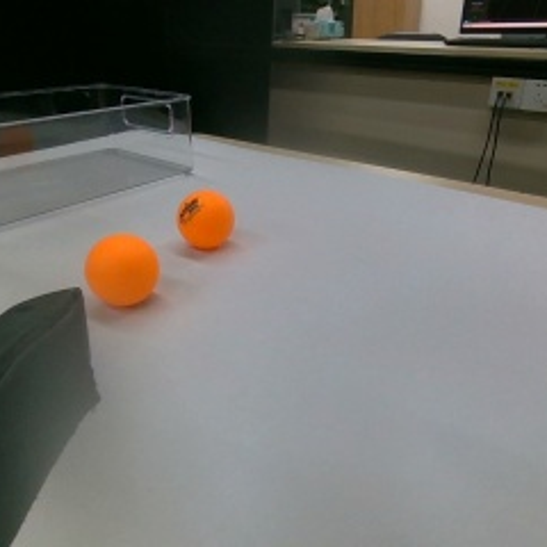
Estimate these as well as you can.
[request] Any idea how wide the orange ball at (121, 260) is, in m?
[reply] 0.038 m, roughly.
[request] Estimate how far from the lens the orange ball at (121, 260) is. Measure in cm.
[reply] Depth: 25.9 cm.
